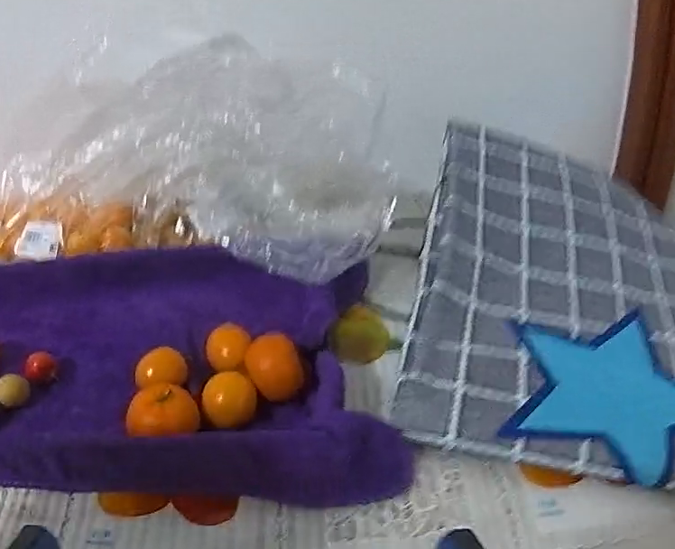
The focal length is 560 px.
The blue star located at (617, 387) and the spot at (503, 381) sit about 3 in from each other.
From the viewpoint of this photo, the purple towel located at (102, 450) is 10 in away.
Comparing the spot at (256, 204) and the small red fruit located at (41, 366), the smaller distance from the camera belongs to the small red fruit located at (41, 366).
The distance from the camera to the blue star located at (617, 387) is 13 in.
Between the spot at (8, 321) and the spot at (291, 486), the nearer to the camera turns out to be the spot at (291, 486).
The spot at (5, 144) appears at a camera distance of 21 in.
The spot at (503, 381) has a depth from the camera of 13 in.
Along the camera's viewing axis, the spot at (439, 442) is 12 in out.
